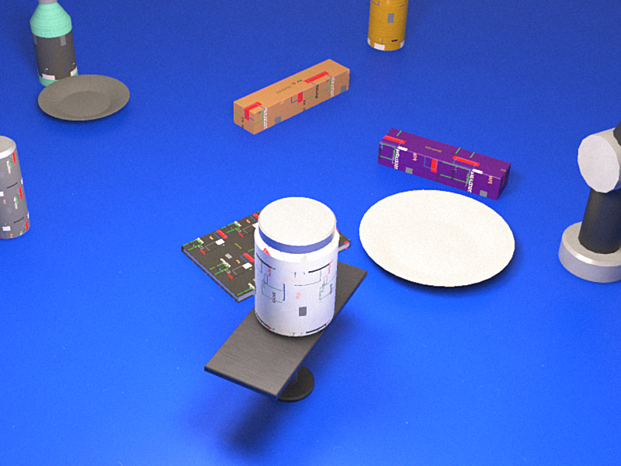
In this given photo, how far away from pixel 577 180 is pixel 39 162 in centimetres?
79.4

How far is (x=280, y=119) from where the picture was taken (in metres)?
1.56

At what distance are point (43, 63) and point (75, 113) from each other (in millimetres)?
116

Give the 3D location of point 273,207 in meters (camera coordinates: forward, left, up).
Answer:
(0.992, 0.037, 0.025)

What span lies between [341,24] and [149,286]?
2.603 feet

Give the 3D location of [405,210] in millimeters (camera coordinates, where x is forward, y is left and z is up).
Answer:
(1367, -132, 32)

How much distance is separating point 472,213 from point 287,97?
0.37 meters

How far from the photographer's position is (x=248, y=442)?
105.2cm

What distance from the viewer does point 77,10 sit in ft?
6.06

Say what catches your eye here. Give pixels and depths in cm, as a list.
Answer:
- box (444, 163): 141.8 cm
- jar (296, 266): 96.2 cm

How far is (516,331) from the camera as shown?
1.20 metres

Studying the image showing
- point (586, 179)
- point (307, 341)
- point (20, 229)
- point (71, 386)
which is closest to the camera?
point (307, 341)

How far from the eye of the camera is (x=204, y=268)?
1268 mm

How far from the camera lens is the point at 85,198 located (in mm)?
1385

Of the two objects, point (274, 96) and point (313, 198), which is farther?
point (274, 96)

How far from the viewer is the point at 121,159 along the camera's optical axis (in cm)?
146.4

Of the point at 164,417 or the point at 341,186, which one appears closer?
the point at 164,417

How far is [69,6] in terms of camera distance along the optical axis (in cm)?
185.9
